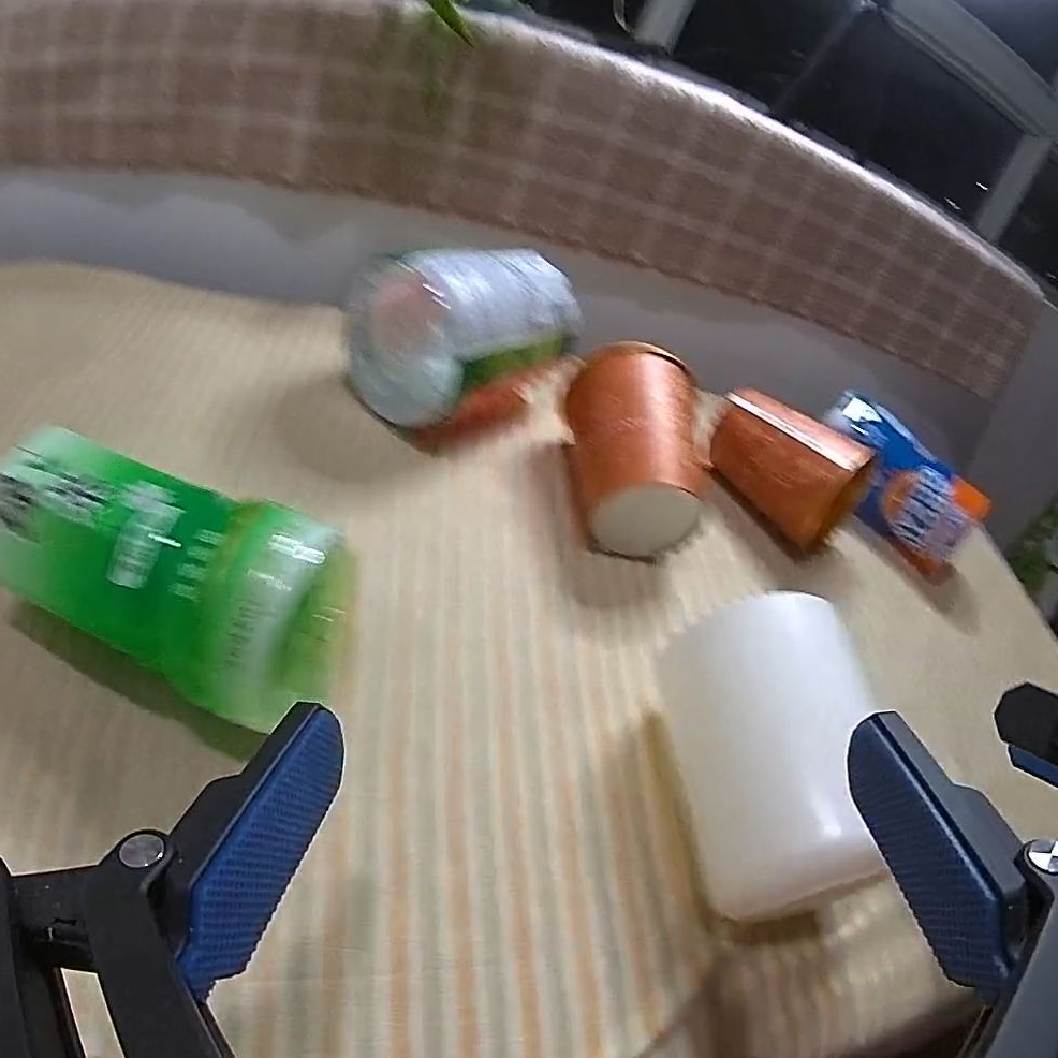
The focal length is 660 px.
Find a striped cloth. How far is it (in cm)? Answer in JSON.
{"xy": [493, 970], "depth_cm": 15.8}
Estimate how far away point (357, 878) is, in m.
0.163
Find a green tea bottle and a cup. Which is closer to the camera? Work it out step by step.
Green tea bottle: pixel (207, 587), depth ≈ 14.5 cm
Cup: pixel (636, 467), depth ≈ 27.6 cm
Compare the depths: 14.5 < 27.6
Answer: green tea bottle
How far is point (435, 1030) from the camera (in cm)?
13.9
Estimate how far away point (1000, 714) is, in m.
0.156
